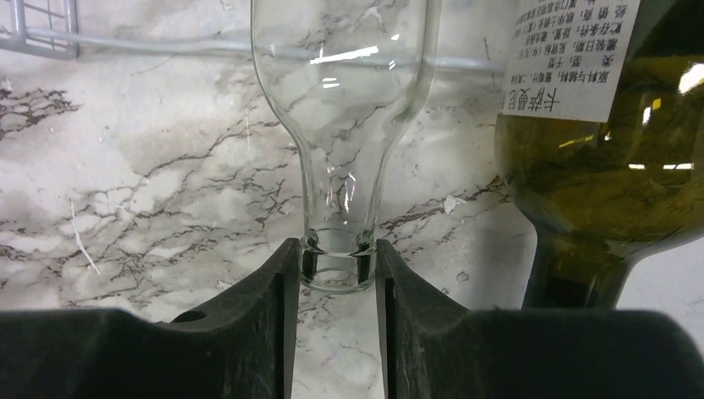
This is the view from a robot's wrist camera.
1. Must the end effector translate rightward to align with the marble at 150,169?
No
2. Left or right: where is the bottle at 602,176 relative to the jaws? Reply in plain English.
From what I can see, right.
3. In the direction the gripper is pointing, how far off is the marble at 150,169? No need to be exact. Reply in plain English.
The marble at 150,169: 2 inches.
